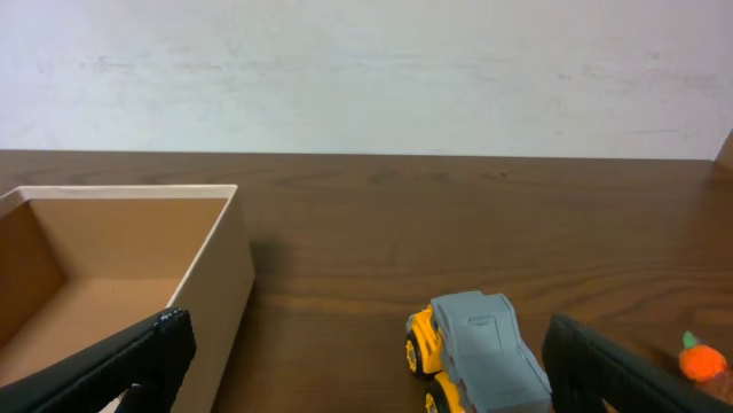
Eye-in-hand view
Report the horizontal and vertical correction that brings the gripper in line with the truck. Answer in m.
Right: 0.060 meters, down: 0.093 meters
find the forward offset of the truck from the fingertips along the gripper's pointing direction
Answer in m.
~0.084 meters
